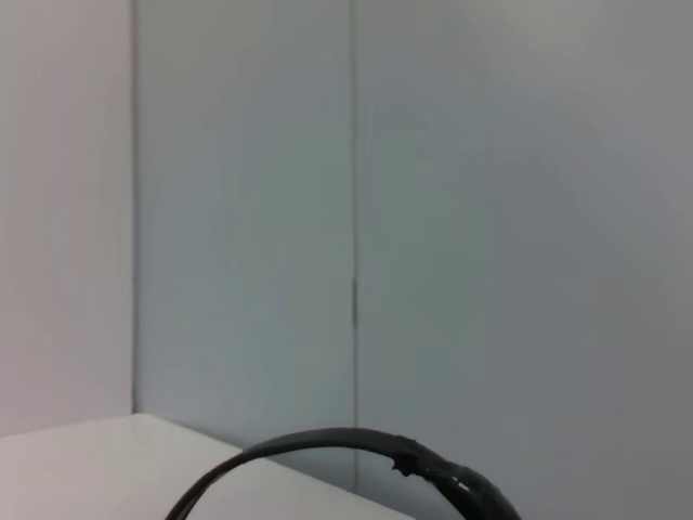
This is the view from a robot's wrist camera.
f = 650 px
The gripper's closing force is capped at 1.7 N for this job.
Question: What's farther from the viewpoint: the wall located at 434,217 or point 82,129?
Answer: When the wall located at 434,217 and point 82,129 are compared by camera distance, the farther is point 82,129.

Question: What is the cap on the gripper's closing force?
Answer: The closing force is capped at 1.7 N.

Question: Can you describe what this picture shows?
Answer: A black, cable-like loop arches up at the bottom of the frame in front of a white surface and plain, pale grey panels with narrow vertical seams.

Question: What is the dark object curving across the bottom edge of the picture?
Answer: A black cable-like loop

Question: camera to point 630,157 distance pls
Answer: Point 630,157 lies at roughly 46.2 cm from the camera.

